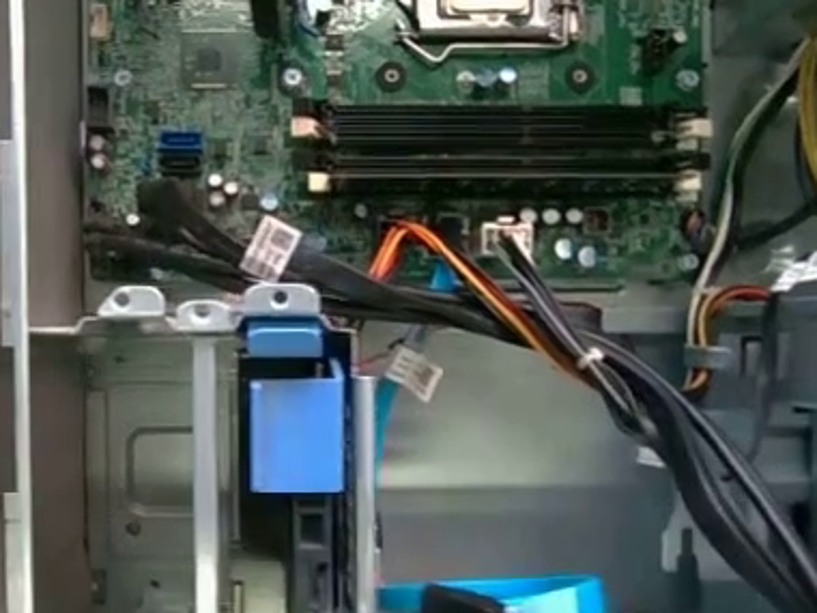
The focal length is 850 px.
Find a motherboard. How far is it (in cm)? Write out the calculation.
Pixel: (351, 33)
Opposite edges: (89, 63), (704, 63)
Size in pixels = 704 - 89 = 615 px
Physical size: about 24.3 cm
Depth = focal length * physical size / size in pixels = 850 * 24.3 / 615 = 33.6 cm
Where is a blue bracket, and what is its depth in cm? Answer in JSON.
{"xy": [547, 607], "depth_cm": 16.4}
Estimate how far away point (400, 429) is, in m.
0.35
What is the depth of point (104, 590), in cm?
34.7
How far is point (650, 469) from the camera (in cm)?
35.9
